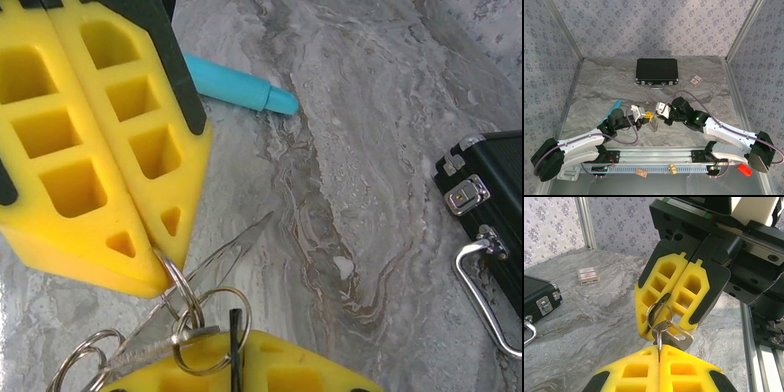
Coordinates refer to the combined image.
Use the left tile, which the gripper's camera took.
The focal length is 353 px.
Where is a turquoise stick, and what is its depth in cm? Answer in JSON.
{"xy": [233, 83], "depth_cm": 35.6}
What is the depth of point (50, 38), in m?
0.070
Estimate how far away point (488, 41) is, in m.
0.577
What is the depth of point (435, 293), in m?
0.315
